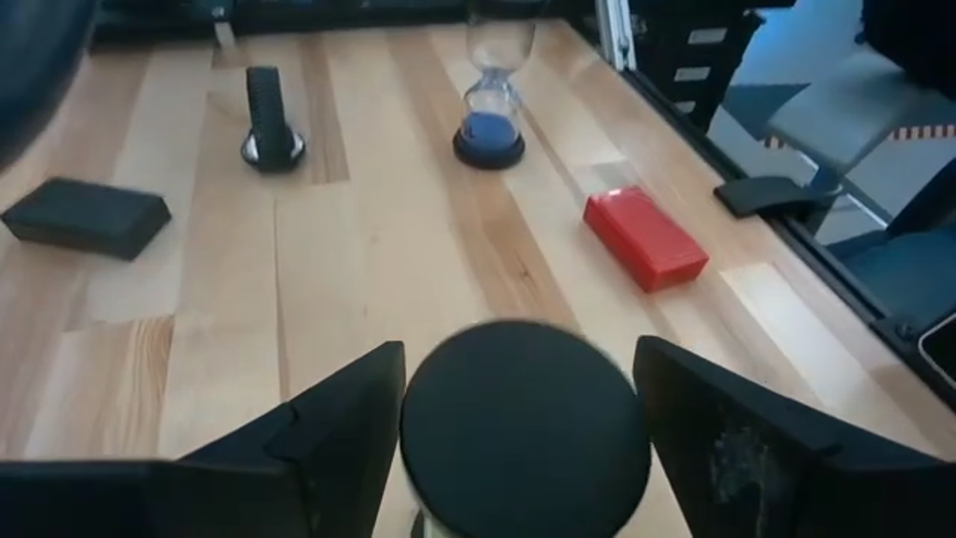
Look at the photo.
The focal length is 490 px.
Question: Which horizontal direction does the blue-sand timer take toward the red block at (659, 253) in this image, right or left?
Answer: Right.

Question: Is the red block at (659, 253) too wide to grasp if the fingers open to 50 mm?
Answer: No.

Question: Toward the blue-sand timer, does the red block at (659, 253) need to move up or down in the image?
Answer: Up.

